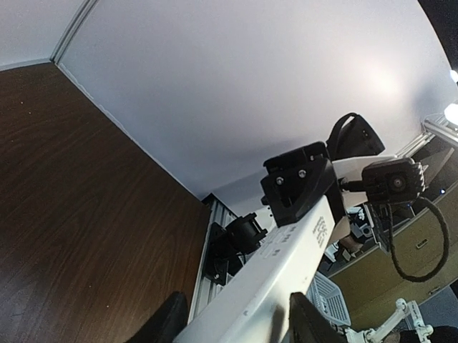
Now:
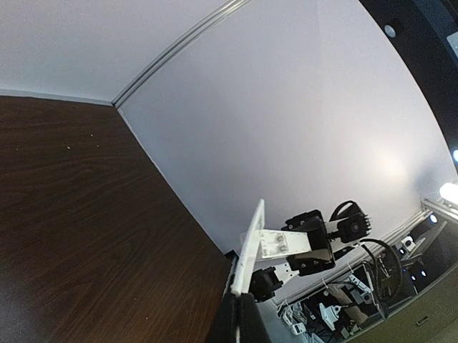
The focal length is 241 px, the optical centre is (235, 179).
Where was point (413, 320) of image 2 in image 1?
[413, 243]
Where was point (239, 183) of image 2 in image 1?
[205, 116]
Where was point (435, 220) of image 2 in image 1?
[437, 145]
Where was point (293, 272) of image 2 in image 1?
hidden
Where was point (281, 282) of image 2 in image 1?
[265, 231]
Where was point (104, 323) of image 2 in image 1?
[57, 326]
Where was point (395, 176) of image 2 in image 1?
[390, 94]
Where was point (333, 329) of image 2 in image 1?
[333, 260]
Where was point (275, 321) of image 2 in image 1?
hidden
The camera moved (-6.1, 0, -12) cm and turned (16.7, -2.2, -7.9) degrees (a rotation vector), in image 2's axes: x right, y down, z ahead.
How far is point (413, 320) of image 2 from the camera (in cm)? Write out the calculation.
In image 1: (413, 243)
Lens distortion: too large to triangulate
Depth by eye ≈ 187.1 cm
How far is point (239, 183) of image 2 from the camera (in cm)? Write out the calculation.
In image 1: (205, 116)
Lens distortion: small
Without the rotation = (205, 116) rotated by (-16.7, 2.2, 7.9) degrees = (219, 185)
Shift in x = 219 − 239 = -20 px
Pixels from centre = 219 − 235 = -16 px
Depth = (focal length × move right − pixels from centre × move ahead) ÷ shift = (241 × (-6.1) − (-16) × (-12)) ÷ (-20) = (-1470.1 − 192) ÷ (-20) = -1662.1 ÷ (-20) = 83.1 cm
